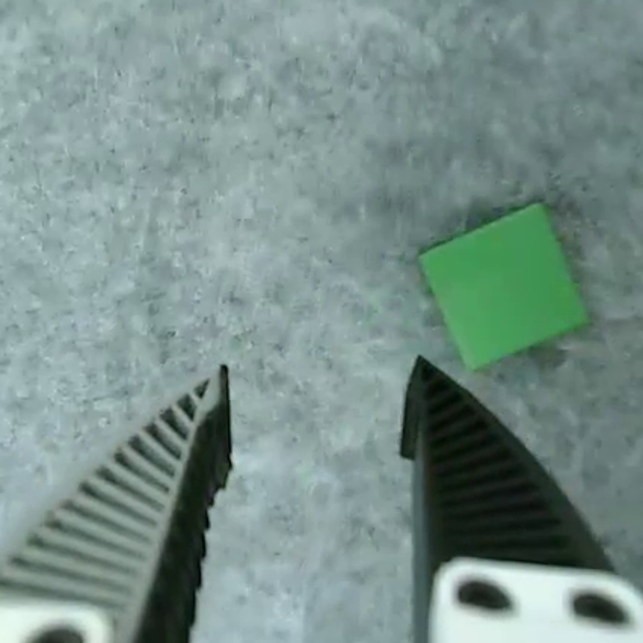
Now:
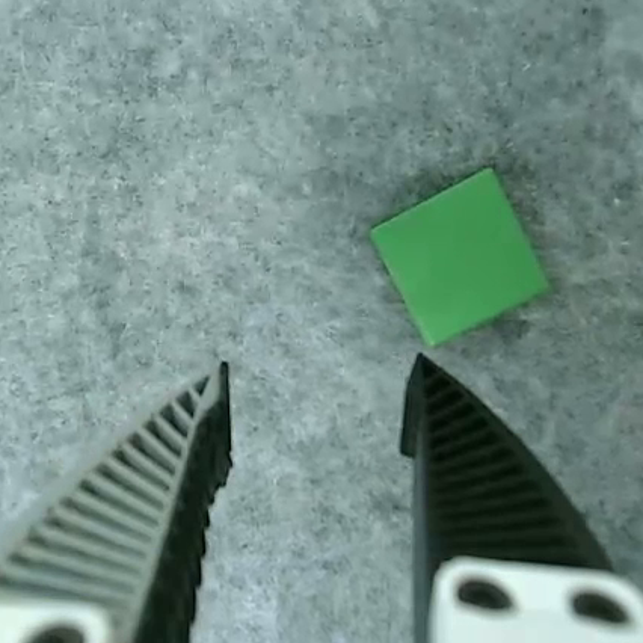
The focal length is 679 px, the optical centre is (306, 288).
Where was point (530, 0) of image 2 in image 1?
[585, 48]
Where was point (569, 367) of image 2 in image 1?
[601, 398]
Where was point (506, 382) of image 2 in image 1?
[539, 409]
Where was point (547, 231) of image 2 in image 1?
[588, 266]
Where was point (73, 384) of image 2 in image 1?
[119, 386]
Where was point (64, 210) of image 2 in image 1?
[125, 218]
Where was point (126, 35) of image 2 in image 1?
[196, 57]
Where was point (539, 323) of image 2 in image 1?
[575, 354]
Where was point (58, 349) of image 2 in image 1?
[107, 352]
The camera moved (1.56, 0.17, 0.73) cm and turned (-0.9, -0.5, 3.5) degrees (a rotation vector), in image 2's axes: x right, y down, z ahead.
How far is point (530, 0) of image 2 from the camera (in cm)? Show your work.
In image 1: (585, 48)
Lens distortion: small
Corrected for the turn = (585, 48) rotated by (0.9, 0.5, -3.5) degrees = (578, 18)
Disparity in x = 578 - 530 = 48 px
Pixels from centre = 578 - 306 = 272 px
Depth = (focal length * move right - pixels from centre * move ahead) / disparity = (679 * 1.56 - 272 * 0.73) / 48 = (1059.24 - 198.56) / 48 = 860.68 / 48 = 17.9 cm
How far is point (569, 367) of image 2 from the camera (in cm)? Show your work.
In image 1: (601, 398)
Lens distortion: small
Corrected for the turn = (601, 398) rotated by (0.9, 0.5, -3.5) degrees = (613, 369)
Disparity in x = 613 - 569 = 44 px
Pixels from centre = 613 - 306 = 307 px
Depth = (focal length * move right - pixels from centre * move ahead) / disparity = (679 * 1.56 - 307 * 0.73) / 44 = (1059.24 - 224.11) / 44 = 835.13 / 44 = 19.0 cm
